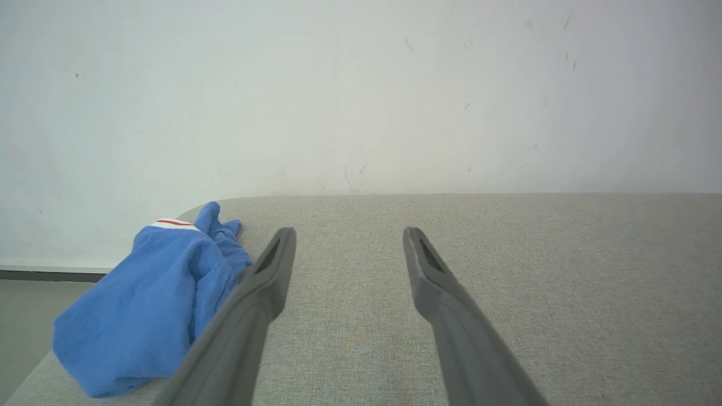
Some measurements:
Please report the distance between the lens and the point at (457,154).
0.572 metres

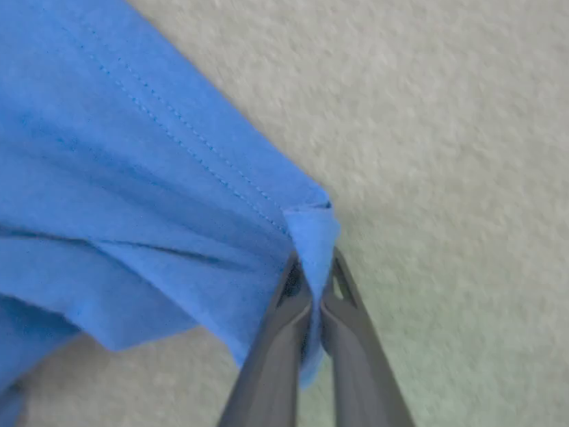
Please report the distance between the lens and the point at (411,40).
0.099 metres

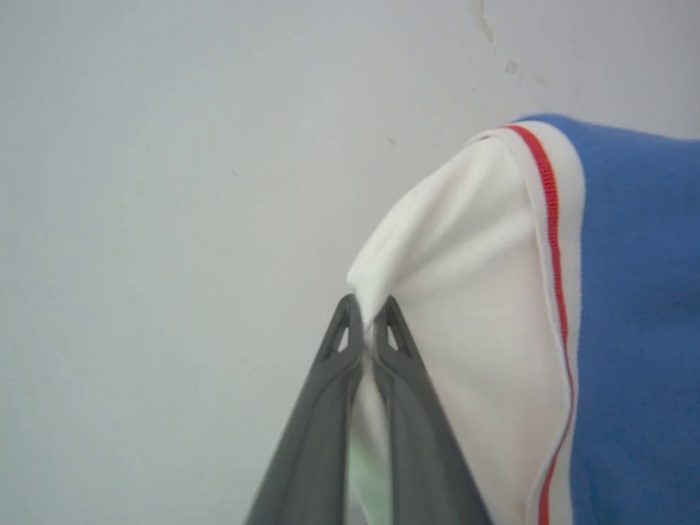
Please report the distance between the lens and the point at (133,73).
0.414 metres

